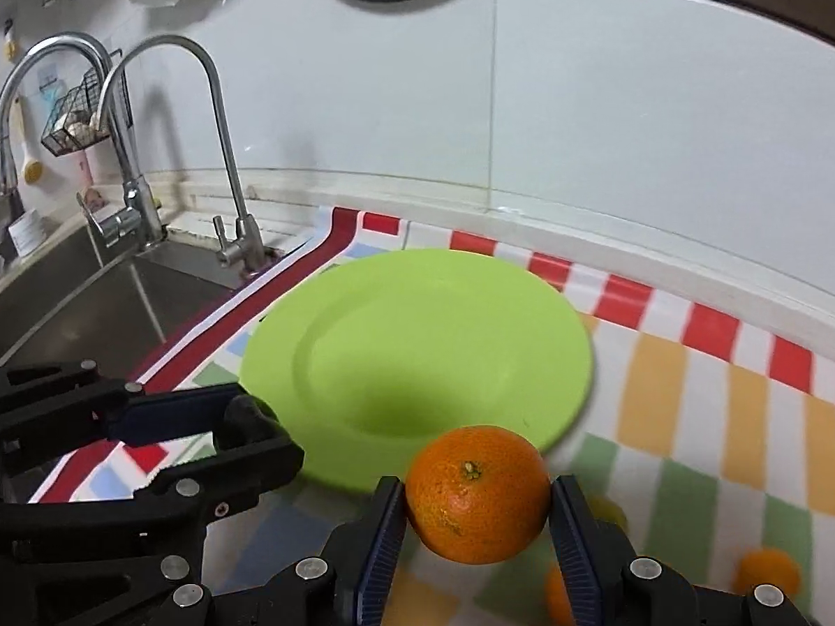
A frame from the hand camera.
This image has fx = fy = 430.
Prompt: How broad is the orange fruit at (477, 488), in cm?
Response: 3.9 centimetres.

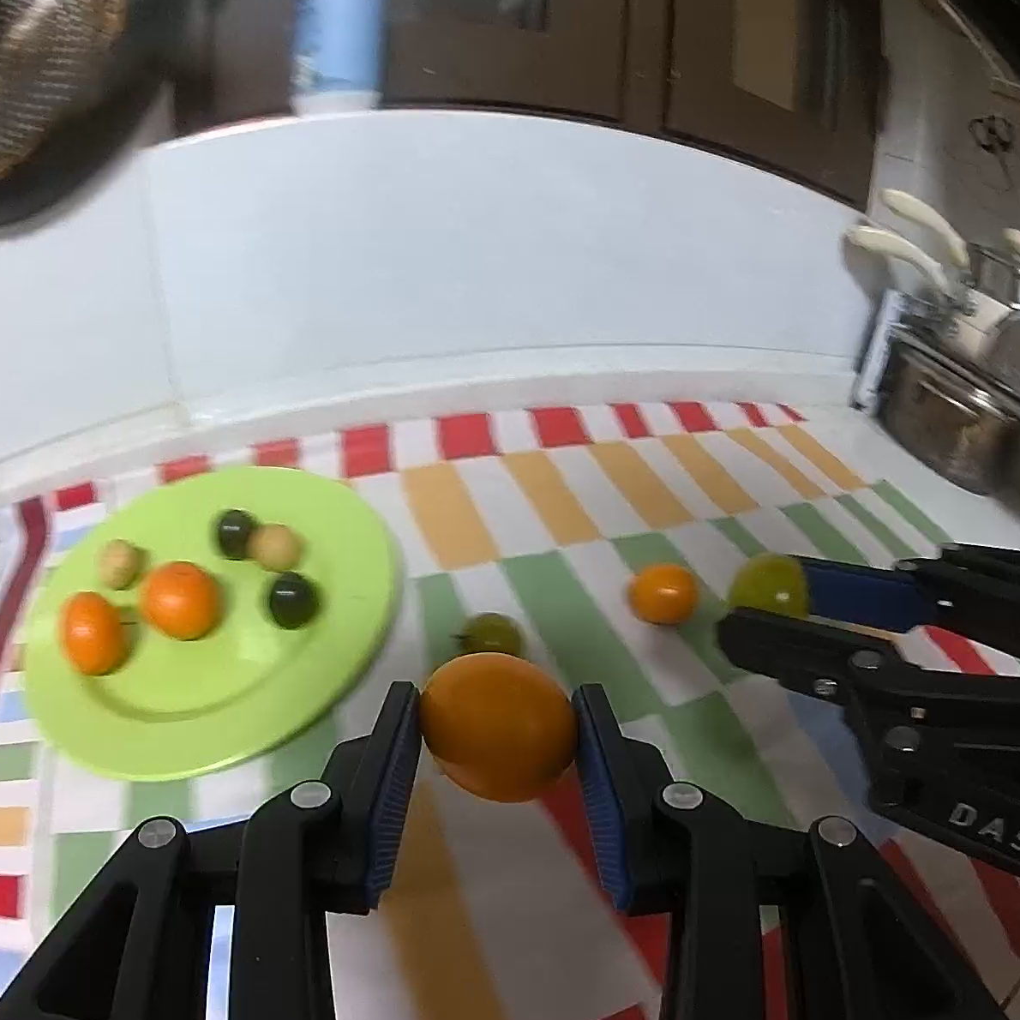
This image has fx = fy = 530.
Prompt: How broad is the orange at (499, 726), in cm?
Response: 3.7 centimetres.

